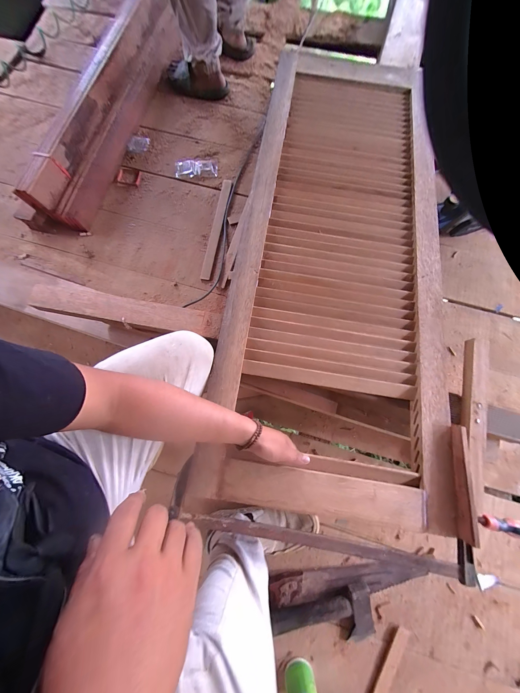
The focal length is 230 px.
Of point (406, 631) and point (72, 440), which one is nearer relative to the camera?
point (72, 440)

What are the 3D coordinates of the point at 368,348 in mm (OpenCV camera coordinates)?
(244, 4, 511)

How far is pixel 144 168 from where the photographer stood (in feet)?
2.712

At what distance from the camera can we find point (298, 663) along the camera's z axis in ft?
1.659

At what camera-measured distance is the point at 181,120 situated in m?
0.838

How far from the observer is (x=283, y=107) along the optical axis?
673mm

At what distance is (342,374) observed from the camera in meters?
0.498

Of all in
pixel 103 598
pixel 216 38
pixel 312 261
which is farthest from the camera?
pixel 216 38

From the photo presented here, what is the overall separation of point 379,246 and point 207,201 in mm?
587

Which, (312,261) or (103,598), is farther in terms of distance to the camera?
(312,261)

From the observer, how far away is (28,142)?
873 millimetres

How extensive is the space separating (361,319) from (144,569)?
1.756ft

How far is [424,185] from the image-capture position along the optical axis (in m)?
0.620

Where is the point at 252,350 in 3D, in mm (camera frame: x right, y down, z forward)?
(-16, 8, 502)

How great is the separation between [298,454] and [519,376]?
0.743 metres

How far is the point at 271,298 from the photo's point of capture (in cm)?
53.7

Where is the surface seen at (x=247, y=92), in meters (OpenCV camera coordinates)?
(-0.051, -1.015, 0.909)

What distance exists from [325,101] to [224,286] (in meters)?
0.692

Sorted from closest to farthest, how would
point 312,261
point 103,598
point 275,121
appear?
point 103,598
point 312,261
point 275,121

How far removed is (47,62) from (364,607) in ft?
6.907

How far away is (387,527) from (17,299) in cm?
116.4

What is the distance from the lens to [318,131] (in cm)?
70.8

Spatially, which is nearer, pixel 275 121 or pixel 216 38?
pixel 275 121
